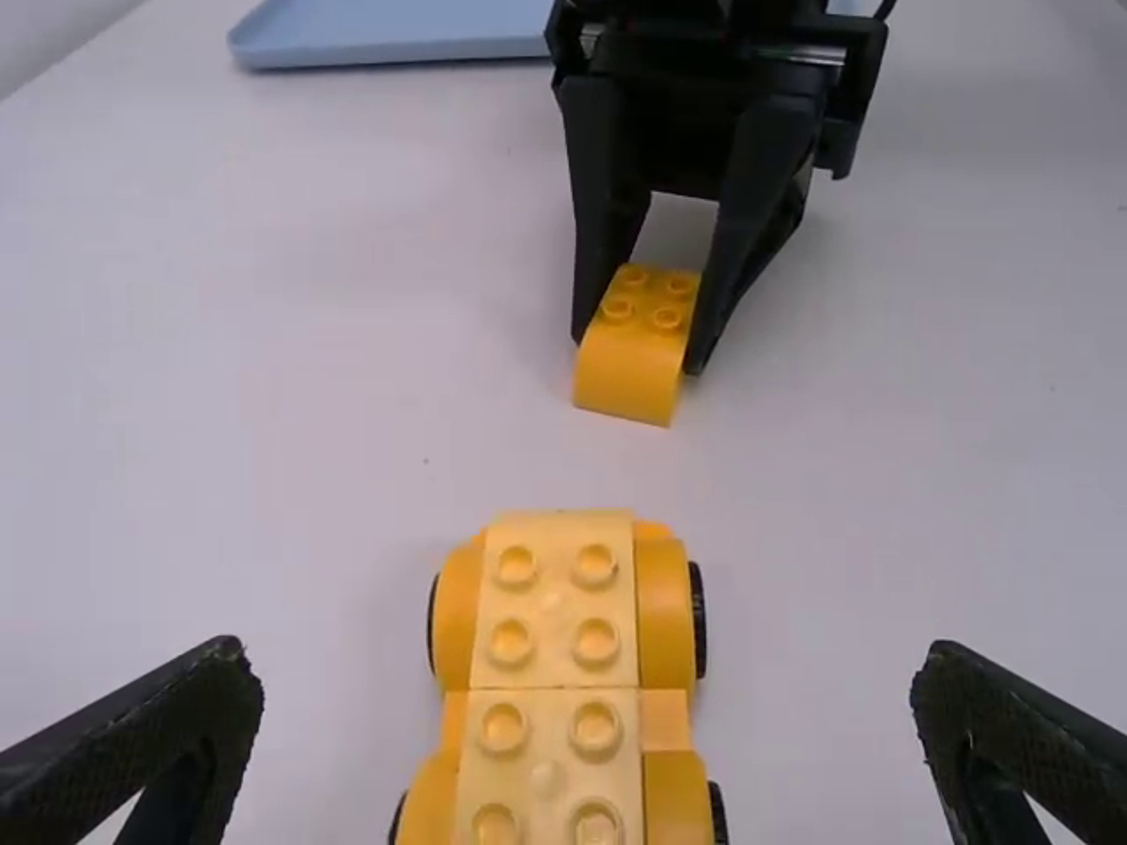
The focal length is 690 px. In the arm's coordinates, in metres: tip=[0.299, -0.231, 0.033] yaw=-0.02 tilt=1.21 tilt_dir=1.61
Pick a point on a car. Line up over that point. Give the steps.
Car: at (553, 609)
Where the gripper would land: (609, 755)
Offset right in the image ≈ -0.011 m
Offset up in the image ≈ 0.027 m
Image right, in the arm's axes = (cos(yaw), sin(yaw)) = (cos(-0.02), sin(-0.02)) = (1.000, -0.020)
Image up, in the arm's axes = (-sin(yaw), cos(yaw)) = (0.020, 1.000)
Move = offset right × image right + offset up × image up = -0.011 × (1.000, -0.020) + 0.027 × (0.020, 1.000) = (-0.010, 0.027) m
Target = tip + move = (0.299, -0.231) + (-0.010, 0.027) = (0.289, -0.204) m
Distance to move = √((-0.010)² + 0.027²) = 0.029 m
Lined up before moving (within 0.02 m)? 0.029 ≥ 0.02, so no
